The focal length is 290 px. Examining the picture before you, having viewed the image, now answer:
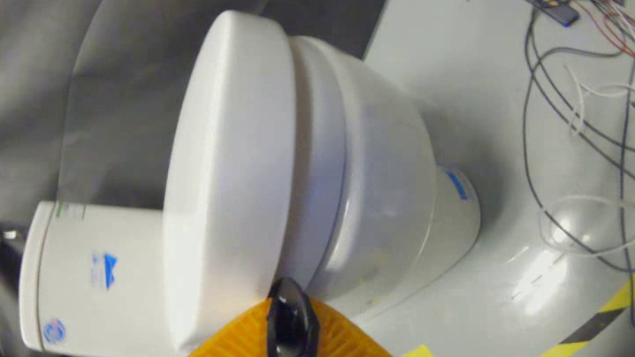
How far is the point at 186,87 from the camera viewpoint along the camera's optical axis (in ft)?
1.895

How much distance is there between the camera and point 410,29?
55.1 cm

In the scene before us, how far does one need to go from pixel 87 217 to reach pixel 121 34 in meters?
0.435

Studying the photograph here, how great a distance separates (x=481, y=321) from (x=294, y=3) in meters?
0.783

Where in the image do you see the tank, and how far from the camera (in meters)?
(95, 289), 0.330 meters

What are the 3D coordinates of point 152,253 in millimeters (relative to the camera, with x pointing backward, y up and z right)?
(-440, -150, -292)

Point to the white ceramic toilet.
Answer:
(378, 166)

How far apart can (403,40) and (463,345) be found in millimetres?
675

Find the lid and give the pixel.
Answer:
[232, 174]

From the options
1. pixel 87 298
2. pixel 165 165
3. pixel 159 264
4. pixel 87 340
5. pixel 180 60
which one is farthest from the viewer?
pixel 165 165

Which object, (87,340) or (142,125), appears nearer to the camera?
(87,340)

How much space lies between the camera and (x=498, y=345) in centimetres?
26.0

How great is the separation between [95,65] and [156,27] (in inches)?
6.27

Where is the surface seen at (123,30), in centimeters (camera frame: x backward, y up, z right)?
(-42.3, 36.4, -39.0)

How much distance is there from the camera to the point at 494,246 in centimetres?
32.2

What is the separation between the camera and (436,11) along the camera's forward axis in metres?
0.490

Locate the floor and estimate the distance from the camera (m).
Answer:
(466, 59), 0.424 m

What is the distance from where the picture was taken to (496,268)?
30.9cm

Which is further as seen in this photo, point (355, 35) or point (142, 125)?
point (355, 35)

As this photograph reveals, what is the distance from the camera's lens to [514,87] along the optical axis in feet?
1.103

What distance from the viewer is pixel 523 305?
0.258 m
